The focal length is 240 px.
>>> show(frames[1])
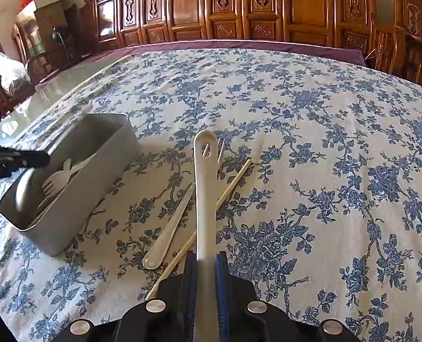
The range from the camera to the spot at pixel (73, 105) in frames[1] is 529 millimeters.
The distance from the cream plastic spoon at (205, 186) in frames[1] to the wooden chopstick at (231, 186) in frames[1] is 126 millimeters.
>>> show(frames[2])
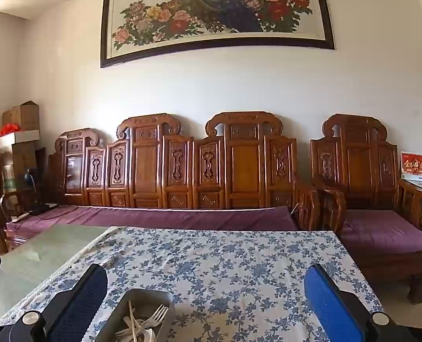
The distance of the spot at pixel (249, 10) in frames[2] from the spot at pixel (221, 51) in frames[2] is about 405 millimeters.
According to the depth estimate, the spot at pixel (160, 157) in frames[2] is 1723 millimeters from the camera.
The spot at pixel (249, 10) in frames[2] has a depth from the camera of 1508 millimeters.
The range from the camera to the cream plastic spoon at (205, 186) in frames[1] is 142 millimeters.
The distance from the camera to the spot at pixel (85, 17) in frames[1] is 1548 millimeters.
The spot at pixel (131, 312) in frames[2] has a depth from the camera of 462 millimeters.
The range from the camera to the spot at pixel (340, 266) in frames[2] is 653 millimeters.
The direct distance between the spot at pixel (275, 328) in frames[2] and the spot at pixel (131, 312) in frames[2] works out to 328 millimeters.
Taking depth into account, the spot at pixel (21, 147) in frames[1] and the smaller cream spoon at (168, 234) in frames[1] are 478 millimeters apart.
